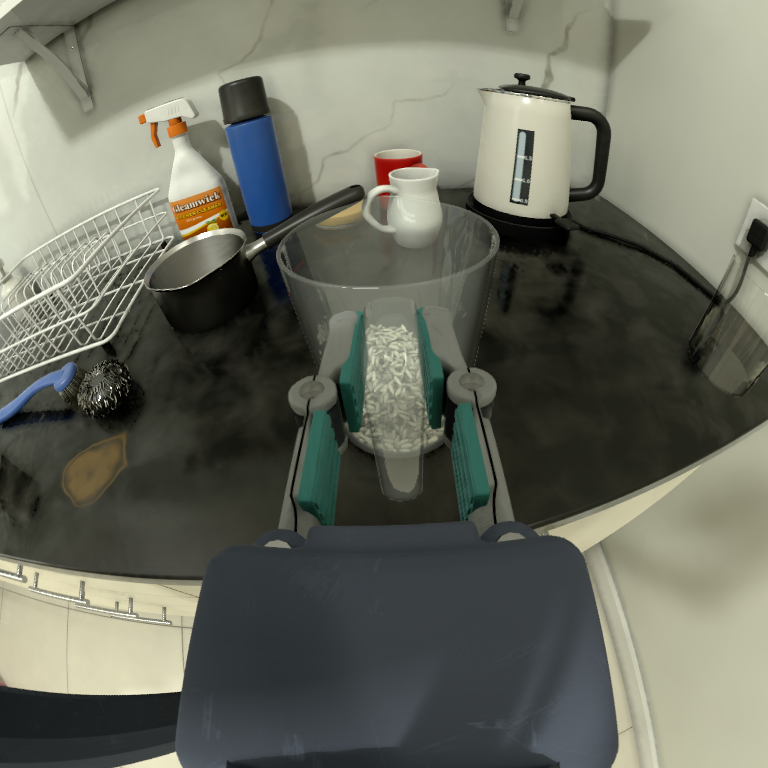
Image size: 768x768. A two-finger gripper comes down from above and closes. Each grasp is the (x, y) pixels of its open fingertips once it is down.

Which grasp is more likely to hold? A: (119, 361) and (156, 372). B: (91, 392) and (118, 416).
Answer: B

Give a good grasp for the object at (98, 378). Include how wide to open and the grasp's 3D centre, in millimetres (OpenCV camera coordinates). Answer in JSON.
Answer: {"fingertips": [[86, 422], [138, 366]], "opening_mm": 90, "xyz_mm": [-302, 11, 312]}

